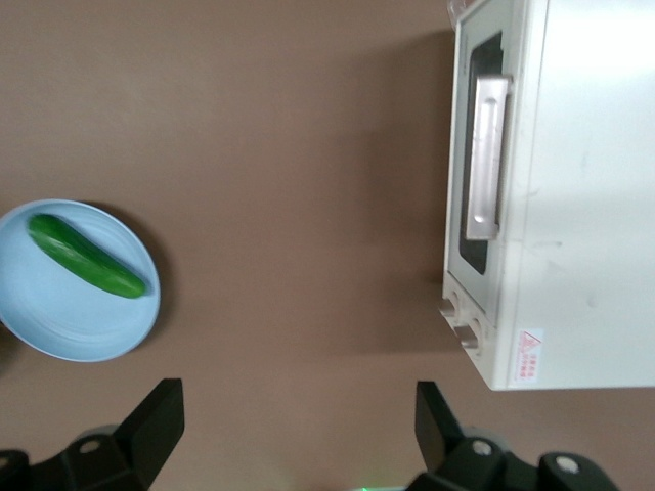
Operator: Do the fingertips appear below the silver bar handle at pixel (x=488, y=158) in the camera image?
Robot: yes
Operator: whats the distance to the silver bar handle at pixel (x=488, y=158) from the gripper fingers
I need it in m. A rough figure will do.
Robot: ~0.25 meters
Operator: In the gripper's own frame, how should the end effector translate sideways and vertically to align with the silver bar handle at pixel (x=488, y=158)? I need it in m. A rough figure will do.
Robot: 0.14 meters to the right; 0.10 meters up
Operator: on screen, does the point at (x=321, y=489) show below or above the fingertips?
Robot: below
